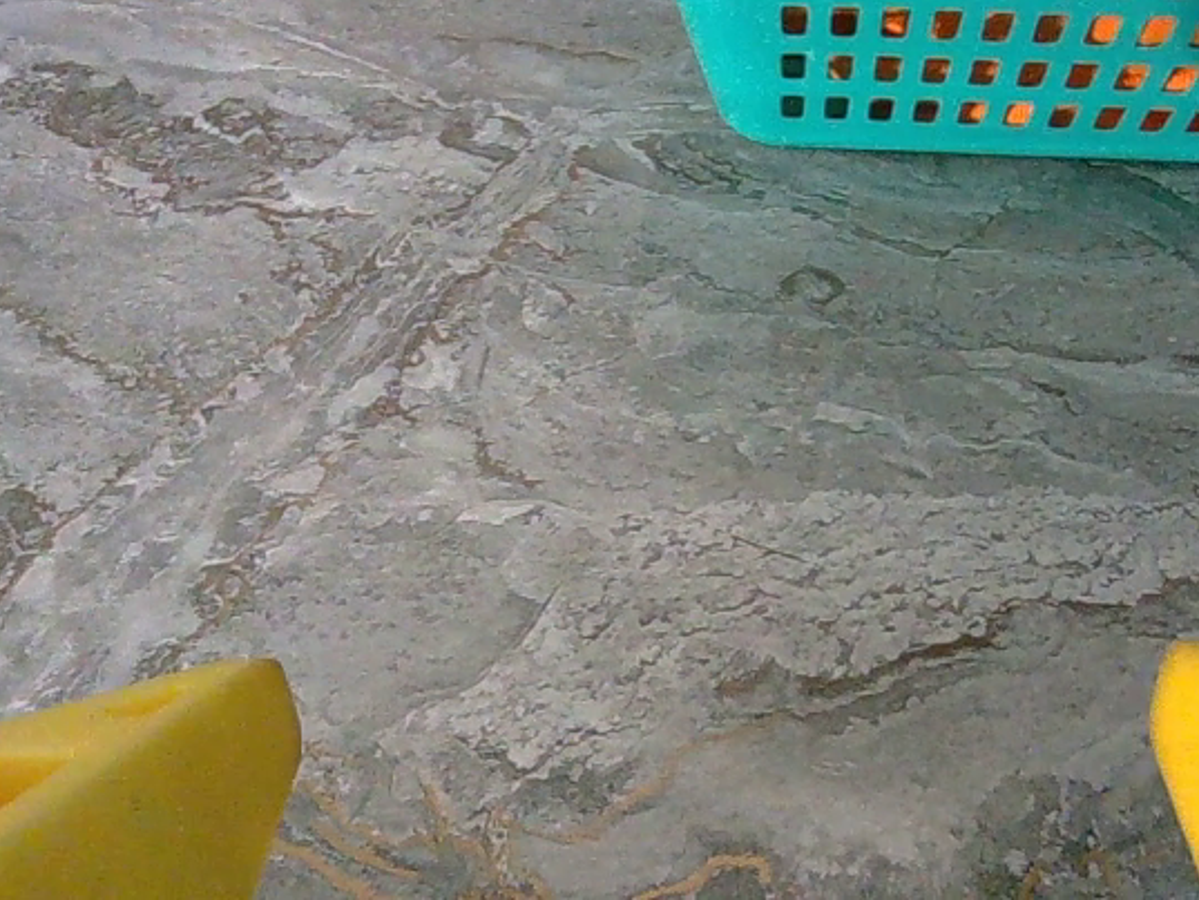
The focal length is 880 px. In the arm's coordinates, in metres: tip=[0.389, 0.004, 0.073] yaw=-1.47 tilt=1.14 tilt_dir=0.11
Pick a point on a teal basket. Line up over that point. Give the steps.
Teal basket: pixel (1003, 30)
Spot straight below the gripper: (737, 817)
Offset right in the image ≈ 0.060 m
Offset up in the image ≈ 0.134 m
Image right, in the arm's axes = (cos(yaw), sin(yaw)) = (cos(-1.47), sin(-1.47)) = (0.101, -0.995)
Image up, in the arm's axes = (-sin(yaw), cos(yaw)) = (0.995, 0.101)
Move = offset right * image right + offset up * image up = 0.060 * (0.101, -0.995) + 0.134 * (0.995, 0.101) = (0.139, -0.046) m
New position = tip + move = (0.389, 0.004) + (0.139, -0.046) = (0.528, -0.042) m
Length of the move = sqrt(0.139^2 + (-0.046)^2) = 0.146 m
Lined up before moving (within 0.02 m)? 0.146 >= 0.02, so no
